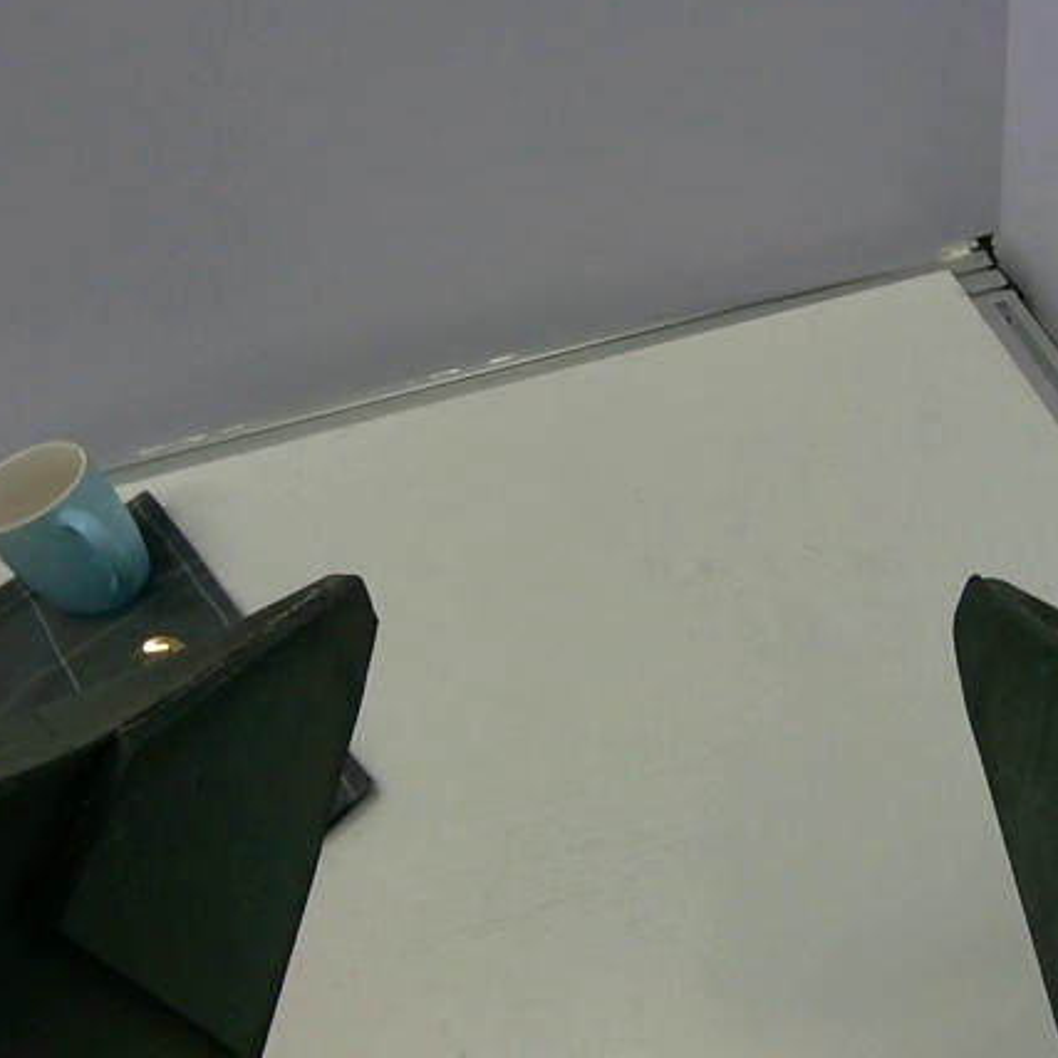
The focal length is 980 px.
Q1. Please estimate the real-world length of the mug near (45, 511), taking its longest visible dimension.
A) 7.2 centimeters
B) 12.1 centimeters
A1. B

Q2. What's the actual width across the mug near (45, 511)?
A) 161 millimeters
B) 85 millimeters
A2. B

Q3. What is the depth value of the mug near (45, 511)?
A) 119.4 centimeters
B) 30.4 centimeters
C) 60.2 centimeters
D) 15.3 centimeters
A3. C

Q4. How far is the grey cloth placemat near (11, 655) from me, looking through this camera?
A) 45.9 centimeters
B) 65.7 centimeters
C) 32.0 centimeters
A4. B

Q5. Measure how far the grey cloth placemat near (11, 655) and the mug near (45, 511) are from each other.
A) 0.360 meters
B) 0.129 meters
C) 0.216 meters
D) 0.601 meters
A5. B

